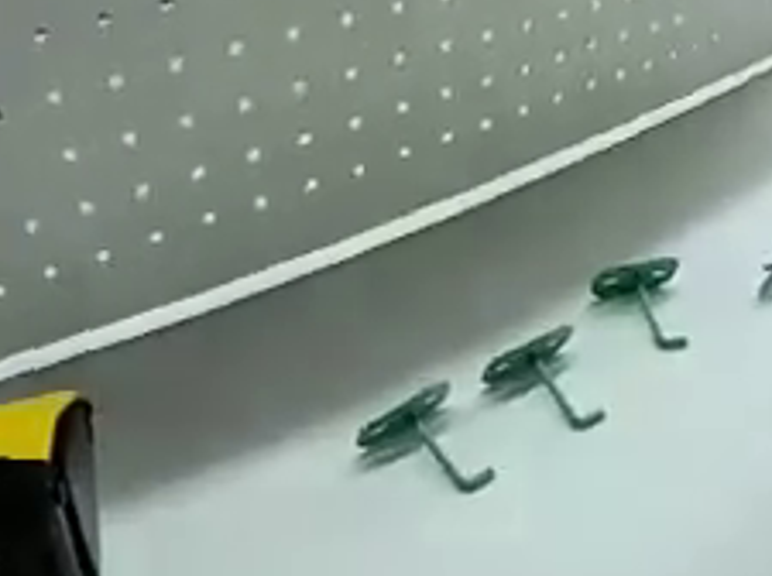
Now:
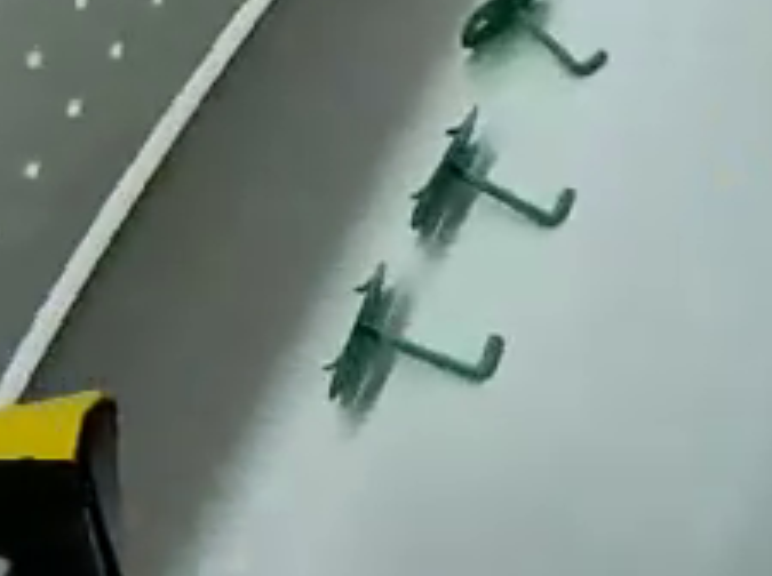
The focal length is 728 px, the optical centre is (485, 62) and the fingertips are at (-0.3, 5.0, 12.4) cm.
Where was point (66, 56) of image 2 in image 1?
[277, 167]
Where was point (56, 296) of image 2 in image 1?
[187, 302]
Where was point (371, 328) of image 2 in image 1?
[414, 417]
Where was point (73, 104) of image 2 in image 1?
[261, 199]
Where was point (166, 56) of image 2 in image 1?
[342, 210]
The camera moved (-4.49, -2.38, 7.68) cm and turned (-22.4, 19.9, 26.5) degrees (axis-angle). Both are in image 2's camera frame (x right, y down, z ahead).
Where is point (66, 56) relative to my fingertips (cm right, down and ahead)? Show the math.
Same point in image 1: (277, 167)
Lens distortion: too large to triangulate
Depth ≈ 20.8 cm
Right of the camera ≈ -13.6 cm
Down from the camera ≈ -0.2 cm
From the fingertips = (right, down, depth) - fingertips = (-13.6, -0.2, 20.8) - (-0.3, 5.0, 12.4) = (-13.3, -5.2, 8.4) cm
Would the fingertips close on that exact spot? no
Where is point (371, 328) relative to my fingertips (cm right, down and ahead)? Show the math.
Same point in image 1: (414, 417)
Lens distortion: too large to triangulate
Depth ≈ 20.4 cm
Right of the camera ≈ -3.4 cm
Down from the camera ≈ 7.9 cm
From the fingertips = (right, down, depth) - fingertips = (-3.4, 7.9, 20.4) - (-0.3, 5.0, 12.4) = (-3.1, 2.9, 8.0) cm
Would the fingertips close on that exact spot? no
